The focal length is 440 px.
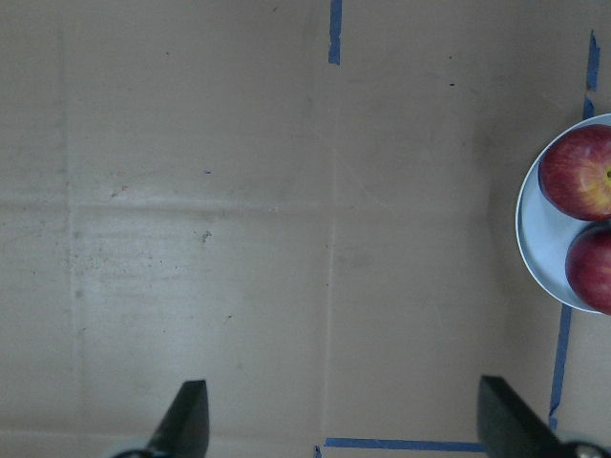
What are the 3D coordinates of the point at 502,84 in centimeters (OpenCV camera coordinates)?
(17.9, -13.4, 40.4)

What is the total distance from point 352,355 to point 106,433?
266 mm

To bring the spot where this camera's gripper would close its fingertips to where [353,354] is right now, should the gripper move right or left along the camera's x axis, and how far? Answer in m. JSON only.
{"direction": "right", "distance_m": 0.035}

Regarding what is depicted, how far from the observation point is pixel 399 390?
44.6 cm

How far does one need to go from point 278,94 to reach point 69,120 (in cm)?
19.6

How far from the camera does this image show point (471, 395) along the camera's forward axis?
44.7 centimetres

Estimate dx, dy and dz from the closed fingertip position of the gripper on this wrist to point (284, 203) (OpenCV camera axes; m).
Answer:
(-0.034, -0.083, 0.260)

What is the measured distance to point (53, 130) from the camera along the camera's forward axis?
1.352ft

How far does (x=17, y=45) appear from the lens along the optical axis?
40.1 cm

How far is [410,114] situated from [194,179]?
0.691ft

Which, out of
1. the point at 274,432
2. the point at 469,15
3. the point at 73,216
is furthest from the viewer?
the point at 274,432

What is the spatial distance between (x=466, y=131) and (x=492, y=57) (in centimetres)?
6.9

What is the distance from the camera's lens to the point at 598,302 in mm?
380

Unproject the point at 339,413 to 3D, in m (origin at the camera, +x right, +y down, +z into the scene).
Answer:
(0.033, 0.186, 0.450)

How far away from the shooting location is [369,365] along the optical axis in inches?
17.44

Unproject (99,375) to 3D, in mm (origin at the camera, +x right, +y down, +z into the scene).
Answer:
(-208, 146, 445)

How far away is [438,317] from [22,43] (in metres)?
0.47

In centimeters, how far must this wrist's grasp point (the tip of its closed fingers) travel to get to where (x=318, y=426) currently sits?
32.5

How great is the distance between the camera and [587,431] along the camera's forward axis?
451 mm

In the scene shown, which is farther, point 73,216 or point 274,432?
point 274,432

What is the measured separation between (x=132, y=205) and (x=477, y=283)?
34.1 centimetres

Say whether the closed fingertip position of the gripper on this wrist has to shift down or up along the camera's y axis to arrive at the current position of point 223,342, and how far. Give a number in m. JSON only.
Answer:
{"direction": "down", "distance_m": 0.053}

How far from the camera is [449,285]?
0.43m

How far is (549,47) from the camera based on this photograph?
15.72 inches

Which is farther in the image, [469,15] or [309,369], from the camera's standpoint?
[309,369]

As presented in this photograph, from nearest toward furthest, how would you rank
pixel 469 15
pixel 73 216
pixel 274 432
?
1. pixel 469 15
2. pixel 73 216
3. pixel 274 432
